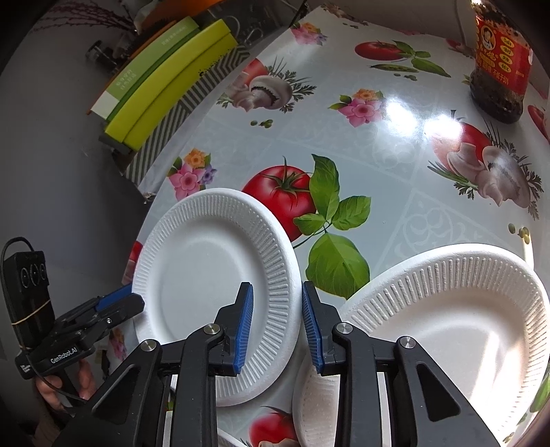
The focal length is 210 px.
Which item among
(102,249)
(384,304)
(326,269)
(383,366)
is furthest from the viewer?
(102,249)

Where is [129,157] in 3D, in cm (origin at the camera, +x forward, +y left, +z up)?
(28.5, 25.1, 13.1)

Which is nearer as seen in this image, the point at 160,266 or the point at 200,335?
the point at 200,335

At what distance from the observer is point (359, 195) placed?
13.1 centimetres

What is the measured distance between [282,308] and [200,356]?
65mm

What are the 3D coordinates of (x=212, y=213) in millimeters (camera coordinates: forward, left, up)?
(164, 49, 16)

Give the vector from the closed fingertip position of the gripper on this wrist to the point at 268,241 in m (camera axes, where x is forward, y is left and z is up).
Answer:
(0.005, 0.005, 0.031)

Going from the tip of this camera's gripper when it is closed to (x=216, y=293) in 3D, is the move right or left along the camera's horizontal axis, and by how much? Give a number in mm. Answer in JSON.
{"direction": "left", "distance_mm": 45}

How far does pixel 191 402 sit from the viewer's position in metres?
0.041

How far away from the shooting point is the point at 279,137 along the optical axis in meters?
0.178

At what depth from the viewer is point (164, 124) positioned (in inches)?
10.68

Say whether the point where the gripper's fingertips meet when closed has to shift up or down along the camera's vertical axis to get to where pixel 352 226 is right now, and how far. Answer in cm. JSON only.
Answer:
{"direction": "up", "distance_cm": 4.1}

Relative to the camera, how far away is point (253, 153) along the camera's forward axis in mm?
185

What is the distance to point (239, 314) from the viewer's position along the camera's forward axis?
0.090m

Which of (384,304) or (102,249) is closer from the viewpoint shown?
(384,304)

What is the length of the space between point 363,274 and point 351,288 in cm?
1.1

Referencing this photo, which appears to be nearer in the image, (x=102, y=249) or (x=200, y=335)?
(x=200, y=335)

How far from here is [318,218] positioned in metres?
0.138

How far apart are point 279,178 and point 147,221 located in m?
0.154

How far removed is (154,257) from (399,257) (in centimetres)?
20.6

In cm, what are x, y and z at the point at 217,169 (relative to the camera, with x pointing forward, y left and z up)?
(19.8, 5.7, 6.3)

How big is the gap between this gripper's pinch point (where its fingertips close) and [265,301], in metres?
0.010

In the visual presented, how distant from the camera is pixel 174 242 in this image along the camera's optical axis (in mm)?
181

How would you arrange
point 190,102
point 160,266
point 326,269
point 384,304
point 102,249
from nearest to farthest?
point 384,304, point 326,269, point 160,266, point 190,102, point 102,249

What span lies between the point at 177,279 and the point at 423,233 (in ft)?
0.634

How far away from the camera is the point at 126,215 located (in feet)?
2.757

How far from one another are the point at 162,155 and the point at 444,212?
36.0cm
